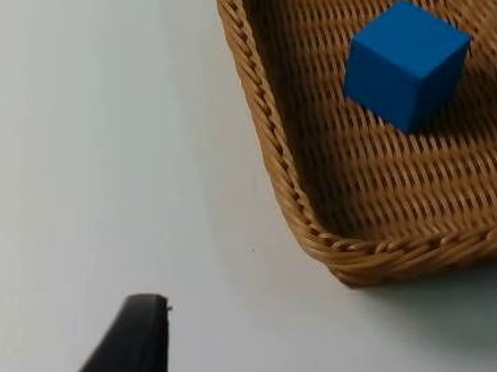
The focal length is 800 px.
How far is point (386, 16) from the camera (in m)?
0.487
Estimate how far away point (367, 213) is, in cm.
46.0
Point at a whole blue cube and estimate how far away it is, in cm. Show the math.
Position in the image: (406, 59)
Endpoints: (376, 113), (431, 15)
Apparent span = sqrt((431 - 376)^2 + (113 - 15)^2) = 112 px
True span: about 6.7 cm
Depth = focal length * true span / apparent span = 800 * 6.7 / 112 = 47.9 cm
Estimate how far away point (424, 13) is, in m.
0.487
